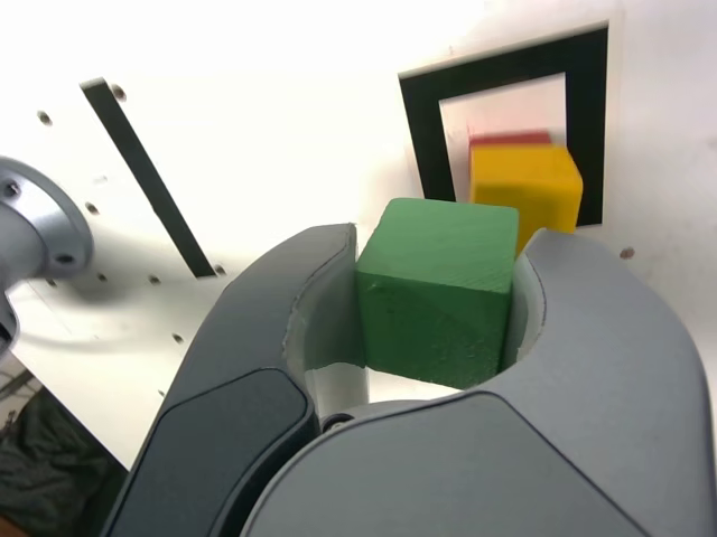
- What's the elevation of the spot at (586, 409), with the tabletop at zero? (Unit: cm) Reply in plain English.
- It's 20.0 cm up.
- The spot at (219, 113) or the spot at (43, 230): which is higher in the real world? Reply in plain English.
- The spot at (43, 230) is higher.
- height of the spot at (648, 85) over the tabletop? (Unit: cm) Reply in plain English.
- Its height is 0.0 cm.
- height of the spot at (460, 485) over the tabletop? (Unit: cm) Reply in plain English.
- Its height is 21.3 cm.
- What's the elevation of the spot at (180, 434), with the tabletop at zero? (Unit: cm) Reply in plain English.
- It's 20.9 cm up.
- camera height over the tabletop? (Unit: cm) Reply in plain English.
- The camera is at 24.1 cm.
